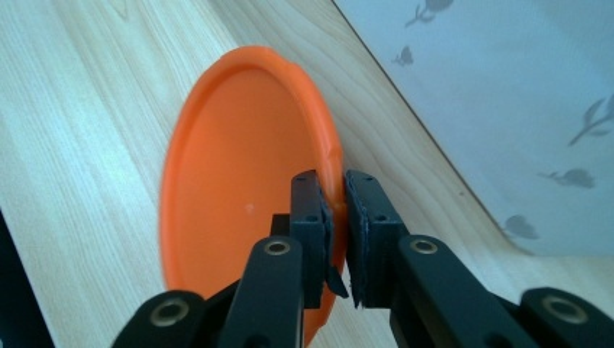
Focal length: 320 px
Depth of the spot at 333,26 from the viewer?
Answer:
25.1 cm
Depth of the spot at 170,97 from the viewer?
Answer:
22.8 cm
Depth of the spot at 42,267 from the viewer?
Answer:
19.5 cm
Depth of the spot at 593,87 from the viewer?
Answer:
11.8 cm
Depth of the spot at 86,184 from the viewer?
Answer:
20.9 cm
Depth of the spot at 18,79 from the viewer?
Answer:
22.4 cm
